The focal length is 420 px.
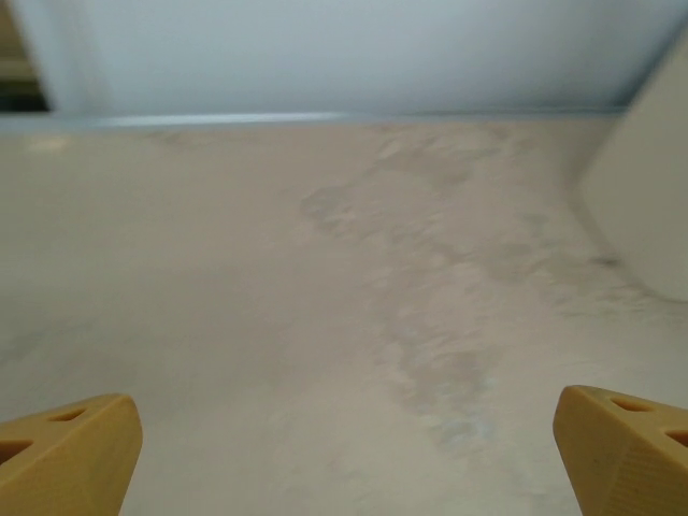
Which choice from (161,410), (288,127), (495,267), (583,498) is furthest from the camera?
(288,127)

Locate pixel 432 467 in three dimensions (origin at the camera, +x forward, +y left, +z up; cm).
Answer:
(31.5, -7.0, -16.0)

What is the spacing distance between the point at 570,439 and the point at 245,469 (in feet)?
0.85

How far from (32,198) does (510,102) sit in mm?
727

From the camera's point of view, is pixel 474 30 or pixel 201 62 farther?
pixel 474 30

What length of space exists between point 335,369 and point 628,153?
0.41 meters

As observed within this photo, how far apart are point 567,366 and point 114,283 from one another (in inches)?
16.44

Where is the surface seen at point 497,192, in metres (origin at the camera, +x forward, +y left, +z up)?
(0.530, -0.200, 0.079)

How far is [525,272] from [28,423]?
0.46 meters

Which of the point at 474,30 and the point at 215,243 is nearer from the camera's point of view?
the point at 215,243

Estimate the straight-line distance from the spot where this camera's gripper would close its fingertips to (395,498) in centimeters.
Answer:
25.0

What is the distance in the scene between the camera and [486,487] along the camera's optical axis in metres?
0.31

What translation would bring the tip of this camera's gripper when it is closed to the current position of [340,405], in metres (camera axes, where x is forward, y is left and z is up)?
(0.237, 0.000, -0.085)

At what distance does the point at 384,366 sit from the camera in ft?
1.18

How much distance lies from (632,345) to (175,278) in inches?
17.77

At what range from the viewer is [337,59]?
59.5cm

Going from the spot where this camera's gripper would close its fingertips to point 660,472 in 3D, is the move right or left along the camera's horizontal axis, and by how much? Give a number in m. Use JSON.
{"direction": "right", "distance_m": 0.049}

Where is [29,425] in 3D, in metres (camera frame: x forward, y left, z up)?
(0.076, 0.057, -0.031)

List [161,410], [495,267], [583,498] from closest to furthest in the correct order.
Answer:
[583,498]
[161,410]
[495,267]

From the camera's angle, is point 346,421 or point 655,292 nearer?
point 346,421

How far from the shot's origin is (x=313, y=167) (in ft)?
1.63

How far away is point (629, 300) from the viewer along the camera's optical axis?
457 mm

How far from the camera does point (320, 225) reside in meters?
0.44

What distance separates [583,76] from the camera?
2.442ft

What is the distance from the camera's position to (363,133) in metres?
0.56

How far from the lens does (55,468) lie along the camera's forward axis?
0.07 meters

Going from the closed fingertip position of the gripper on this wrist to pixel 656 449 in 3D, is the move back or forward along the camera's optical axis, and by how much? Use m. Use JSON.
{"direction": "back", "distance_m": 0.029}
